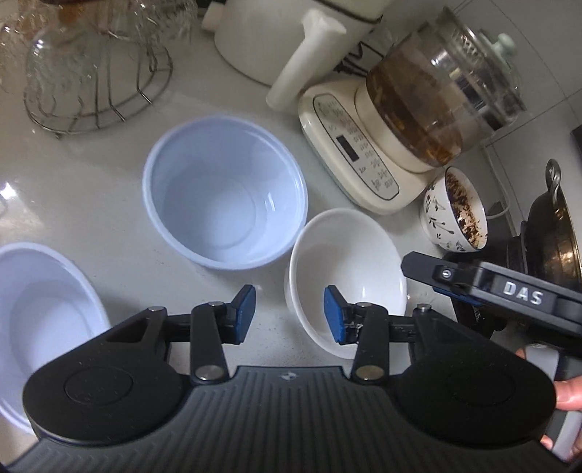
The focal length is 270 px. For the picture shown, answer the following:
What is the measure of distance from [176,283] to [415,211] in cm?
30.6

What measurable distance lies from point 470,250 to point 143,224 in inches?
14.09

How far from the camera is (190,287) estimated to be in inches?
7.35

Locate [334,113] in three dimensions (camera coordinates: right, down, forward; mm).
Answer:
(46, -125, 274)

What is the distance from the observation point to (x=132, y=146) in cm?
19.6

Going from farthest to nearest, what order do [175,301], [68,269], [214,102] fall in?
[214,102], [175,301], [68,269]

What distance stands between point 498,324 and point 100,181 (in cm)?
63.9

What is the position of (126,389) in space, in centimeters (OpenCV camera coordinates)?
(-3.8, 3.7, 4.7)

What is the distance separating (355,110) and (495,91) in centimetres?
16.6

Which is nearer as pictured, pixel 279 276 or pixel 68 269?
pixel 68 269

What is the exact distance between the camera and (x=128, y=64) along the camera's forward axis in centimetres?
20.4

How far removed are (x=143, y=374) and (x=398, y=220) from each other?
320mm

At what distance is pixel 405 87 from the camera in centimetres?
23.7

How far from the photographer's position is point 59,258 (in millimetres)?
110

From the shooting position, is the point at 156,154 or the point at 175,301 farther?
the point at 175,301

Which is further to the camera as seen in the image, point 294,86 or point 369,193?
point 369,193

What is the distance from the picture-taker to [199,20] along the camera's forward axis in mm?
269

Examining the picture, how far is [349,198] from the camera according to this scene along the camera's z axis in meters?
0.278

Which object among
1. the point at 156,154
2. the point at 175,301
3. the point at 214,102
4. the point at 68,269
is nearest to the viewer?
the point at 68,269

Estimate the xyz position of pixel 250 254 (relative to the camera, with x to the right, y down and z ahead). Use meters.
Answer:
(-0.030, 0.018, 0.199)

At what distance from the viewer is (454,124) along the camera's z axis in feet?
0.757

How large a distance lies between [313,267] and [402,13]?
0.715 meters

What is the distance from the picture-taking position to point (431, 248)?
0.340 metres
